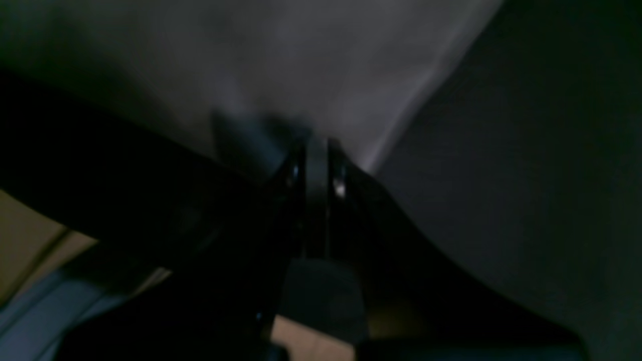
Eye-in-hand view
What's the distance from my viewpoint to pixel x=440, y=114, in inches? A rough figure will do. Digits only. 5
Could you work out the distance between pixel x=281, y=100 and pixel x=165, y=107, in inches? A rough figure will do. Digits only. 2
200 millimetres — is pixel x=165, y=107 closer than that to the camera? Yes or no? yes
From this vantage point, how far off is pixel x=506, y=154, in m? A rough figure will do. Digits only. 0.13
